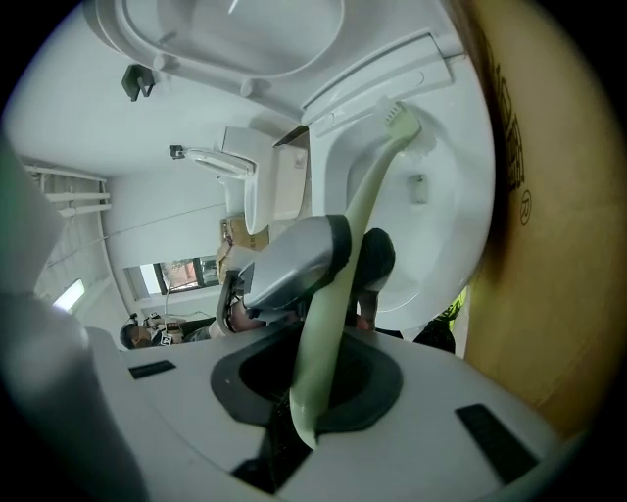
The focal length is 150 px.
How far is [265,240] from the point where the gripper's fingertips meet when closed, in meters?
1.933

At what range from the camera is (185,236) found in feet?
7.456

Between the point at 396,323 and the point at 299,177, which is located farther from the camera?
the point at 299,177

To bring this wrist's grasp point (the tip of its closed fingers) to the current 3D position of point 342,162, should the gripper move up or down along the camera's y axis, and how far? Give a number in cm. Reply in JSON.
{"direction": "up", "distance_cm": 27.9}

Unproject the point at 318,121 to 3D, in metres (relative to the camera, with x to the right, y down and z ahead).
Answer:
(0.016, -0.319, 0.297)

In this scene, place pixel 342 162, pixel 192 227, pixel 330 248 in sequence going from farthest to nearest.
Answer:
1. pixel 192 227
2. pixel 342 162
3. pixel 330 248

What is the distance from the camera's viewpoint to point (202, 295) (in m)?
2.902

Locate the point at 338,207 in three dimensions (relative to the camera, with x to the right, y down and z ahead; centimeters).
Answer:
(6.9, -11.3, 37.5)

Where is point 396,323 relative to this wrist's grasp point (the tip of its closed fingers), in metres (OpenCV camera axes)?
(0.159, 0.078, 0.125)

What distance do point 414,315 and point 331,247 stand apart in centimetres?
23.3

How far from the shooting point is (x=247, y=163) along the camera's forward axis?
856mm

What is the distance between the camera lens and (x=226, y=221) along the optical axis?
2214 mm

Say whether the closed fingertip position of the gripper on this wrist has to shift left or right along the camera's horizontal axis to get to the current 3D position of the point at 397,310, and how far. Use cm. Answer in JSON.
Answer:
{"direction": "right", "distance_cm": 15.8}

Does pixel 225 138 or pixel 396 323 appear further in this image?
pixel 225 138

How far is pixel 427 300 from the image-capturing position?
0.192 m

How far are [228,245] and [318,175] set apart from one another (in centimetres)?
185.6

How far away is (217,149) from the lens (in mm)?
727

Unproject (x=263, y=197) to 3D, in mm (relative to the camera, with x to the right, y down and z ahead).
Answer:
(-350, -377, 994)

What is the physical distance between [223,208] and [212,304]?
223.6cm

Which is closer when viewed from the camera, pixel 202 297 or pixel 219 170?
pixel 219 170

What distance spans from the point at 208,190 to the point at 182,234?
95.1cm

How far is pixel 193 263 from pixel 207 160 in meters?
3.133

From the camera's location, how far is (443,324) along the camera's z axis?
370 mm

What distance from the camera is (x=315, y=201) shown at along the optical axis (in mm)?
374

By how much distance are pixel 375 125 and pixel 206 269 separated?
385.1cm

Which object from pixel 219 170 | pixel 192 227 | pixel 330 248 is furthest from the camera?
pixel 192 227

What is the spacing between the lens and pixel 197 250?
8.130ft
